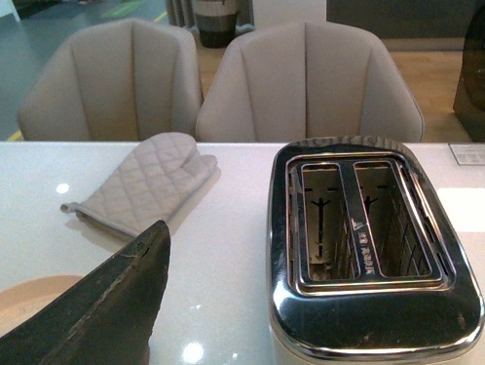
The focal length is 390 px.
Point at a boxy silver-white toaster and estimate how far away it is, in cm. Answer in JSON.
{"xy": [370, 302], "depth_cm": 26.2}
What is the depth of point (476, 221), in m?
0.596
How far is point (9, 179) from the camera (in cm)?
69.3
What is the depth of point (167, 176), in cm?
64.9
